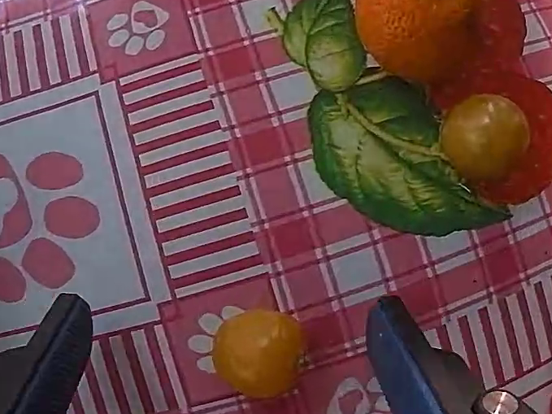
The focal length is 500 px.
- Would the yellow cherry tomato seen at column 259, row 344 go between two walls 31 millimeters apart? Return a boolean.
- True
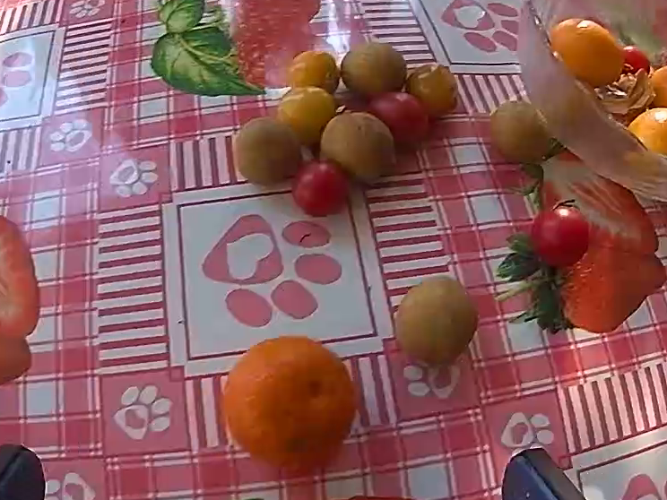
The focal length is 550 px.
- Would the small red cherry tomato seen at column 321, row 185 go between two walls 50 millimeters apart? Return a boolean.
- True
